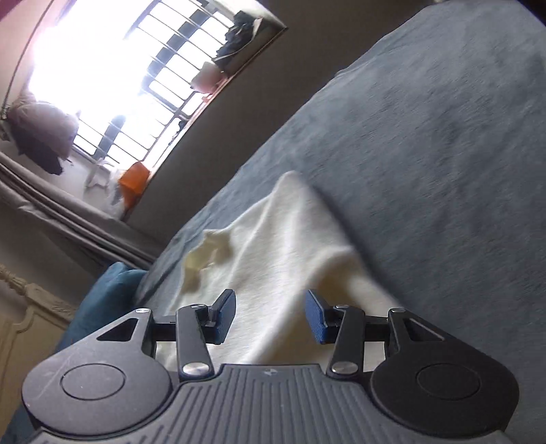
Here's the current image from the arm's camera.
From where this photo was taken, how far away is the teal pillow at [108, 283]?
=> Somewhere near 68.5 centimetres.
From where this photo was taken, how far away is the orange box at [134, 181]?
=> Somewhere near 133.7 centimetres.
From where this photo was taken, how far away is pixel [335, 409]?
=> Somewhere near 4.6 centimetres.
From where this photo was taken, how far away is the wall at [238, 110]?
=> Somewhere near 110.5 centimetres.
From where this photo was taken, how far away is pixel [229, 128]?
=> Somewhere near 115.6 centimetres.
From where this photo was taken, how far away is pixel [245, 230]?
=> Somewhere near 38.6 centimetres.
